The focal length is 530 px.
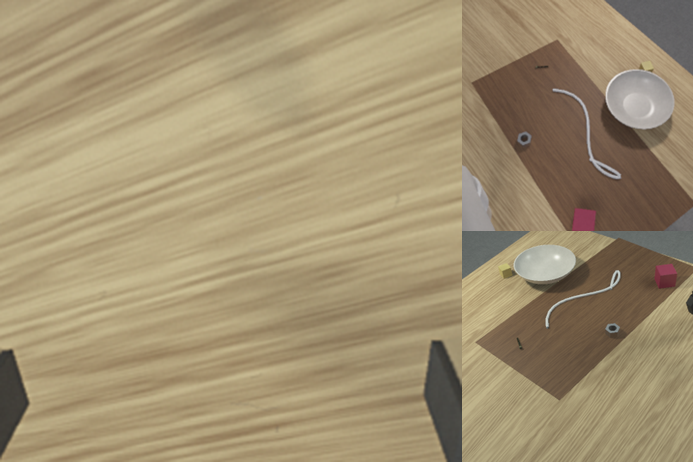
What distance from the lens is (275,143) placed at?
0.442 ft

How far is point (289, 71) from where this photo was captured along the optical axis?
0.413 ft

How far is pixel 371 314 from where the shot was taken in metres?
0.149

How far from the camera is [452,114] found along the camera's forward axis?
0.120 meters

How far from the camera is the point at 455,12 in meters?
0.111

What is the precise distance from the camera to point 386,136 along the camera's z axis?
126 millimetres
